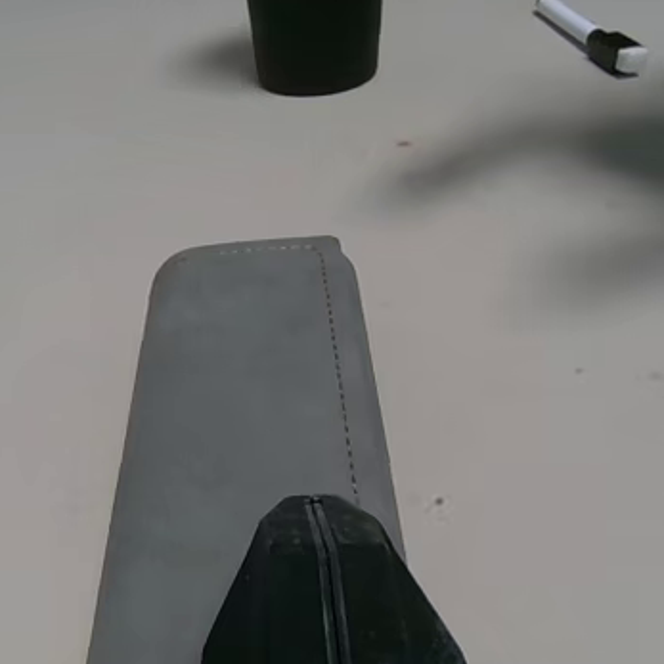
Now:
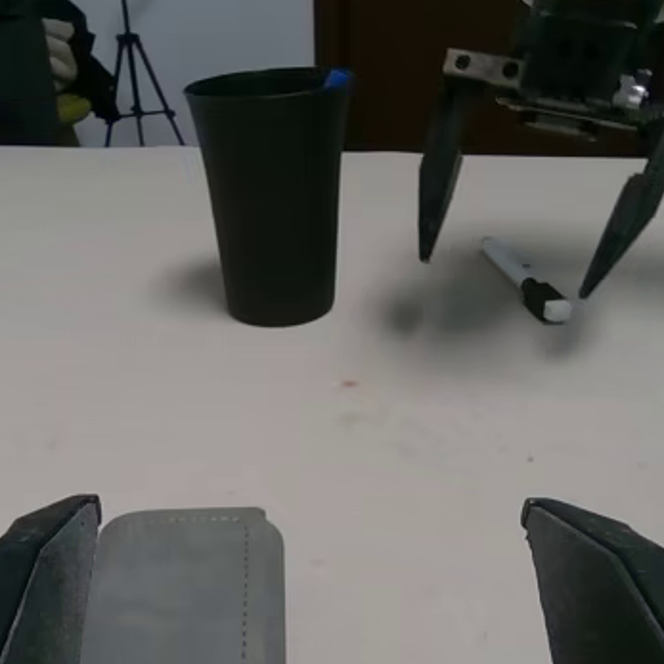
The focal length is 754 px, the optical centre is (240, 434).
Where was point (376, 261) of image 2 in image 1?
[418, 28]
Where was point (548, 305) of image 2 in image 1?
[621, 54]
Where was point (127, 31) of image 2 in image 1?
out of view
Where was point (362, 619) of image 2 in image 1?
[448, 352]
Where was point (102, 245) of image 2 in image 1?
[109, 33]
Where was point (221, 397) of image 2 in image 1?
[263, 162]
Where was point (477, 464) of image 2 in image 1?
[556, 207]
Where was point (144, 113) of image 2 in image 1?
out of view
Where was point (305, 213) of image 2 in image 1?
out of view
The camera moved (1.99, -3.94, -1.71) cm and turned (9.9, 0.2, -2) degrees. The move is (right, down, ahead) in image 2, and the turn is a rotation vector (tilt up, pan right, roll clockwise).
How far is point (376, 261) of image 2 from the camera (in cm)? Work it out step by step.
Match in image 1: (418, 28)
Lens distortion: small
With the camera's turn undone = (418, 28) rotated by (-9.9, -0.2, 2) degrees = (413, 189)
Shift in y = 189 - 261 = -72 px
Pixels from centre = 189 - 434 = -245 px
Depth = (focal length * move down - pixels from centre * move ahead) / shift = (754 * (-3.94) - (-245) * (-1.71)) / (-72) = (-2970.76 - 418.95) / (-72) = -3389.71 / (-72) = 47.1 cm
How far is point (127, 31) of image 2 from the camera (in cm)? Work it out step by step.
Match in image 1: out of view, so can't triangulate
Estimated depth: about 219.4 cm
